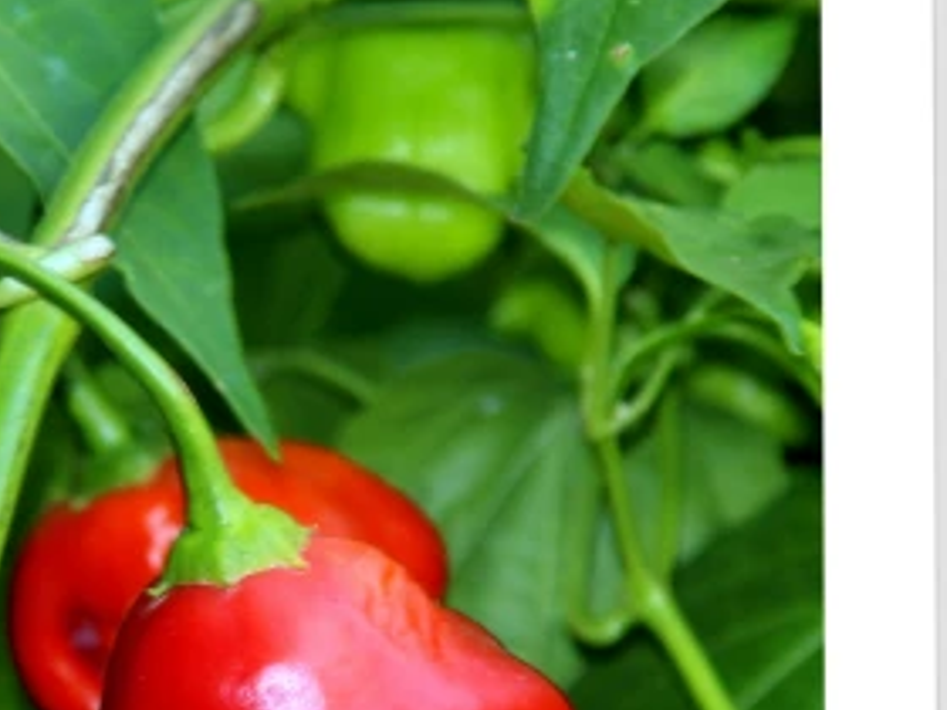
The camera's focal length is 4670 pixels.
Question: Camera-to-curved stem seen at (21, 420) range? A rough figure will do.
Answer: 521 mm

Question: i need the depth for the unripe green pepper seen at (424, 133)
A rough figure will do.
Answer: 611 mm

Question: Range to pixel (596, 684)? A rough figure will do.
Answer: 632 mm

